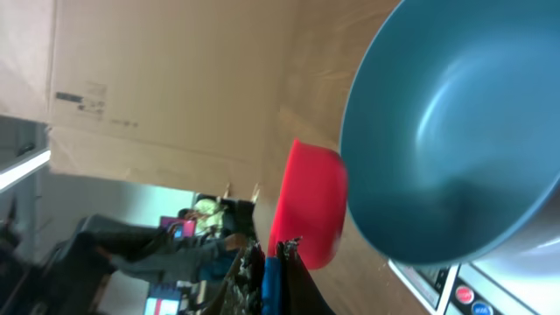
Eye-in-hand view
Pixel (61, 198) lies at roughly 327 centimeters from the camera.
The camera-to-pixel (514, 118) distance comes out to 17 centimeters.
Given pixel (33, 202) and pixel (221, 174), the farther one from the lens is pixel (33, 202).
